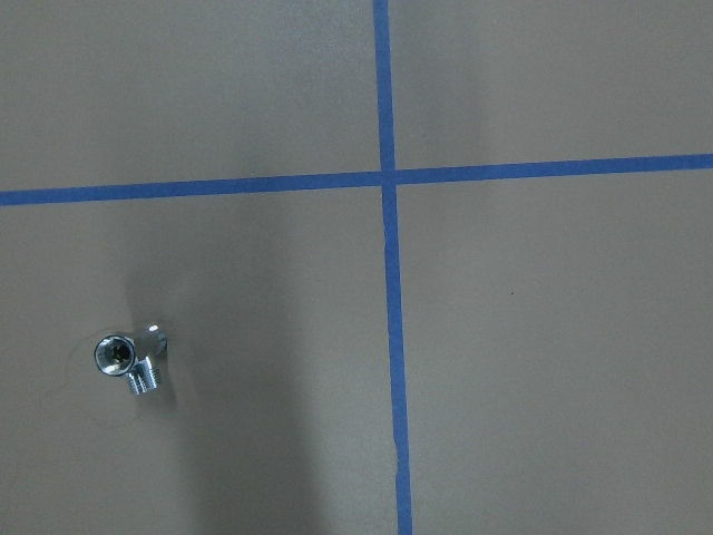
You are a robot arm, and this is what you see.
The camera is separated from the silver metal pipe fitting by 30.1 cm.
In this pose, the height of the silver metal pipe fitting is 5.8 cm.
